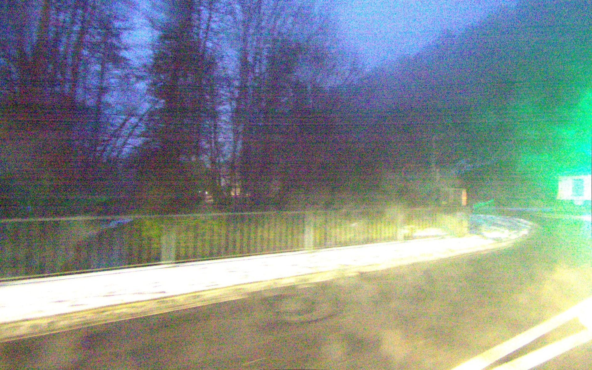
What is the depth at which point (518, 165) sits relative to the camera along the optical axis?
50504 mm

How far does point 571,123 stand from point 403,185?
147 ft

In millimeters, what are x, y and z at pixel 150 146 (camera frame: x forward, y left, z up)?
(16042, 7828, 2065)

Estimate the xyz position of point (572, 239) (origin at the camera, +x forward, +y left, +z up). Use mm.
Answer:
(9622, -8678, -1594)

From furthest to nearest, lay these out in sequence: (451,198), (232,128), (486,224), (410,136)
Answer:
(410,136) > (232,128) > (486,224) > (451,198)

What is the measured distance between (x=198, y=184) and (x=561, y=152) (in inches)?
2297

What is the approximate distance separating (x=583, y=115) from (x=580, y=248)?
52968 mm

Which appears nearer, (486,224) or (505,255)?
(505,255)

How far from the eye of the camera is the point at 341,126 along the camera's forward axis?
1681 cm

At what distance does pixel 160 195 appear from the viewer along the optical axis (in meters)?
11.4

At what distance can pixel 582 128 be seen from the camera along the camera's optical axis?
46.3 m

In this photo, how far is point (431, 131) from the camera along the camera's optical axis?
1114 inches

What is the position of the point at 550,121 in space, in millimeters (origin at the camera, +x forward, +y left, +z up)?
(50136, -41603, 10508)

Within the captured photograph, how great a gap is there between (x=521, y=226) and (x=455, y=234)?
15.9 feet

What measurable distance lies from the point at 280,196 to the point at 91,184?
35238 mm

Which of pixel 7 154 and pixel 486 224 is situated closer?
pixel 7 154

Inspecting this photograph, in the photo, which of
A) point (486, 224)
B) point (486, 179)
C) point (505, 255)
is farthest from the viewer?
point (486, 179)

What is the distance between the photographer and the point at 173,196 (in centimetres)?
1160

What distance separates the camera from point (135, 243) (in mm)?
16140

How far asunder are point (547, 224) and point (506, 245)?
8.29 meters

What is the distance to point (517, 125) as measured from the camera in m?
52.5

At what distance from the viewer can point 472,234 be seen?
9419 millimetres

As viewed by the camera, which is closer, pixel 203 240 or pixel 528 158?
pixel 203 240
